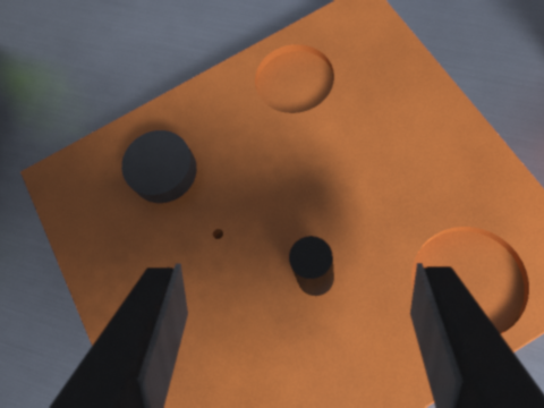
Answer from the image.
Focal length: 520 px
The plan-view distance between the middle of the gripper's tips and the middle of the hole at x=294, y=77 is 95 mm.
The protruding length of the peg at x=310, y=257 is 31 mm.
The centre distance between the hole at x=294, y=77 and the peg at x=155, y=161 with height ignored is 66 mm.
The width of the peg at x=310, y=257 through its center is 13 mm.
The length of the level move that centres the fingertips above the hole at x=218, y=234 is 44 mm.
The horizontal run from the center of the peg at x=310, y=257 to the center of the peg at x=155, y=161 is 74 mm.
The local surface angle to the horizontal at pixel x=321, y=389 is 0 degrees.
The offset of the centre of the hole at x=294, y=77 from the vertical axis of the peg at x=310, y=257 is 84 mm.
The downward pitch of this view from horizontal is 69 degrees.
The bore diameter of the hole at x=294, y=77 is 33 mm.
